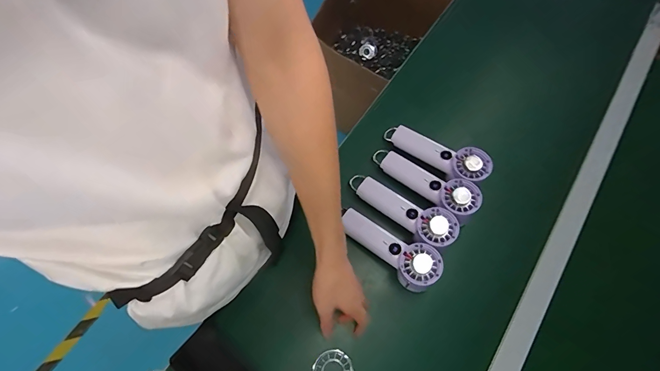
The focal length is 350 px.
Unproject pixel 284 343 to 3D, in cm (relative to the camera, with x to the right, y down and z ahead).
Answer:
(-9.6, 33.0, 72.4)

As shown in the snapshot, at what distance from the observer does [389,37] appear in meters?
1.36

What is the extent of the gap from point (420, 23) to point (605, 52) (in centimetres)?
53.7

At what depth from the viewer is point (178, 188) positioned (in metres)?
0.28

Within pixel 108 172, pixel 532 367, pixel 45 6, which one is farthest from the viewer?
pixel 532 367

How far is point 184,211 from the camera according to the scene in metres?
0.28

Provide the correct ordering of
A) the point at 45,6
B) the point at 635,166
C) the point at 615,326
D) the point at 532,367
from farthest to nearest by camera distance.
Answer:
the point at 532,367 → the point at 615,326 → the point at 635,166 → the point at 45,6

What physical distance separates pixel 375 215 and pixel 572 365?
467 millimetres

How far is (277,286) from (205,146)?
543mm

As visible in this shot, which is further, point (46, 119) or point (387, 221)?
point (387, 221)

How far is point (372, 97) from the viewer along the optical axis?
1050mm

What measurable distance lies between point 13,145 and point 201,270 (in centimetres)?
22.1

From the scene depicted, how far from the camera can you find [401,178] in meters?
0.60

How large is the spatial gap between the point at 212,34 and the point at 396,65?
3.992ft

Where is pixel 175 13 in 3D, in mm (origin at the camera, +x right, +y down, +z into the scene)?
(-94, -105, 212)

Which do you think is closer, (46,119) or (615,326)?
(46,119)

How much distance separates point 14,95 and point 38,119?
15mm

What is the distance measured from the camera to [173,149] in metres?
0.26

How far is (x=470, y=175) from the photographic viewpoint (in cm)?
57.5

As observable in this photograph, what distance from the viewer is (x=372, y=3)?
126.9 cm

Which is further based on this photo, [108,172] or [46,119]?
[108,172]

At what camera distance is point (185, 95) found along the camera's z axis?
0.839 ft

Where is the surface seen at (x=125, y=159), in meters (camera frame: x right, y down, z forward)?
(-0.133, -0.017, 0.226)
